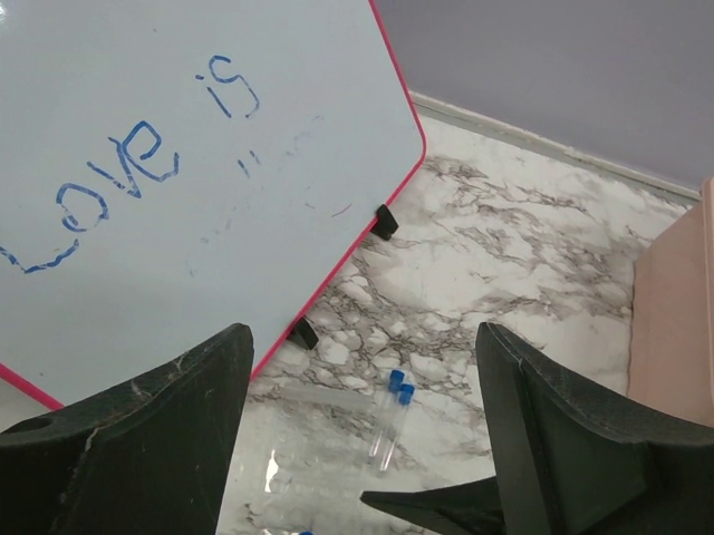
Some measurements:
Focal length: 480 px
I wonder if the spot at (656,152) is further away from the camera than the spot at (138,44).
yes
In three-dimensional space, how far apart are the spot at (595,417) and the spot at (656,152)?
73.5 cm
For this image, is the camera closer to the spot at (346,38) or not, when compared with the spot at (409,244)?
yes
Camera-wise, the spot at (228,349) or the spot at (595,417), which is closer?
the spot at (595,417)
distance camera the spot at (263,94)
38.2 cm
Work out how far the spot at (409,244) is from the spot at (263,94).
22.5 cm
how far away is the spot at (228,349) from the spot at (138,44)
26.6 cm
